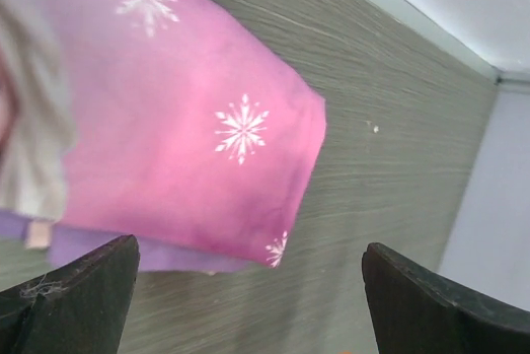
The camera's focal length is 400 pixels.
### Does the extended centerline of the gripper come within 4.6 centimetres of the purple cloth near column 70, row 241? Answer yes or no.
No.

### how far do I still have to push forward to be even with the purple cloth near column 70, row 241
3.1 centimetres.

